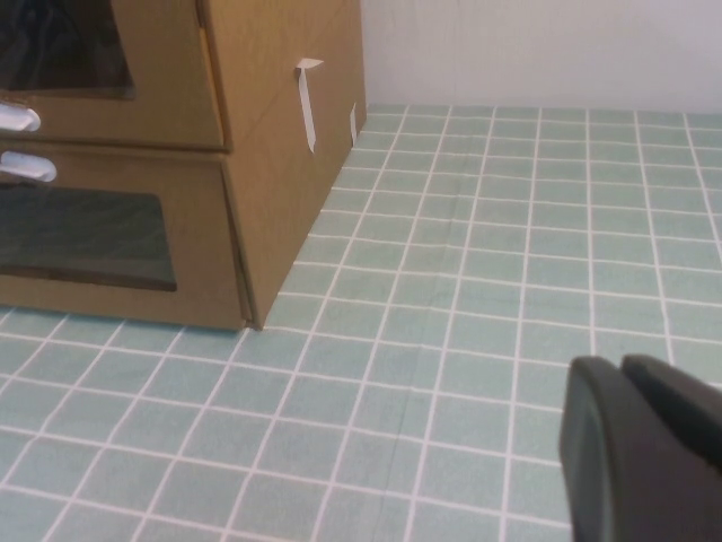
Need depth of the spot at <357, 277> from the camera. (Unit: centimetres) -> 54.7 cm
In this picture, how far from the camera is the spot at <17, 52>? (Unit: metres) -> 0.400 m
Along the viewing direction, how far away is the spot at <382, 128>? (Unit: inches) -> 30.1 in
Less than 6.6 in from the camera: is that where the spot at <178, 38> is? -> no
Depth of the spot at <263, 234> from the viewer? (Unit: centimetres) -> 48.6 cm
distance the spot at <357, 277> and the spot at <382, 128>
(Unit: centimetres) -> 27.8 cm
